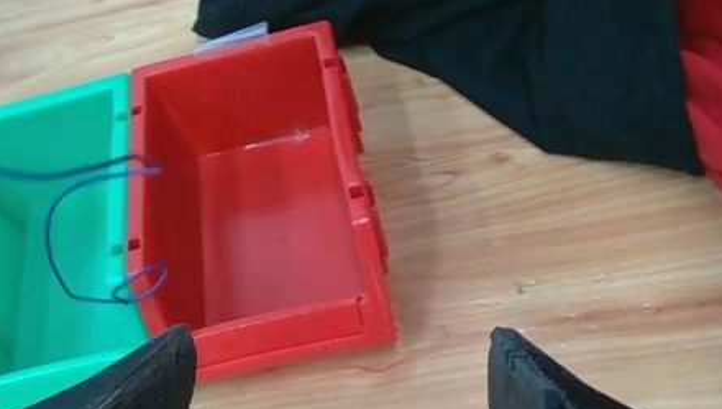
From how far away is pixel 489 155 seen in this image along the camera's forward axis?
43.2cm

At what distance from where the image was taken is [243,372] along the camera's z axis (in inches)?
14.03

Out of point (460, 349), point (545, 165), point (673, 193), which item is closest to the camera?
point (460, 349)

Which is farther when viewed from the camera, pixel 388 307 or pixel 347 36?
pixel 347 36

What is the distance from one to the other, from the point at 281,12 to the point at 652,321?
0.293 meters

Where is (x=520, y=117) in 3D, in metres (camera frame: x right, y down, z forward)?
(0.096, -0.051, 0.427)

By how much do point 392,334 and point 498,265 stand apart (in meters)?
0.080

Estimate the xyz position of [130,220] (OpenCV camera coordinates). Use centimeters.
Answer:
(-11.6, 0.9, 35.6)

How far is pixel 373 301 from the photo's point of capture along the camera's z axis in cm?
34.1

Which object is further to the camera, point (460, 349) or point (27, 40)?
point (27, 40)

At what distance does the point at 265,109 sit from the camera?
447 millimetres

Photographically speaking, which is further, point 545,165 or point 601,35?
point 545,165

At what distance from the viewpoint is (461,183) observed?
0.425m

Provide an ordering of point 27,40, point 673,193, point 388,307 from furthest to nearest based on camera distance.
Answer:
point 27,40 → point 673,193 → point 388,307

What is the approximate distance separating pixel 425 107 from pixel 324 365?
18.2 cm

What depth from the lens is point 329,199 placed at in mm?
435

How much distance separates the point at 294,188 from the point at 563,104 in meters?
0.168

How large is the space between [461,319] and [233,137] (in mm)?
193

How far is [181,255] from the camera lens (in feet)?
1.284

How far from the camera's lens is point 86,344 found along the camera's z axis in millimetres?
413

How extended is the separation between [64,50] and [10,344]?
0.837 ft

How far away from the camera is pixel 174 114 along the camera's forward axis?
439mm

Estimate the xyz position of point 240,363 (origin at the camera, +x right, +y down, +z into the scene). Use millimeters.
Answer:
(-61, 81, 353)
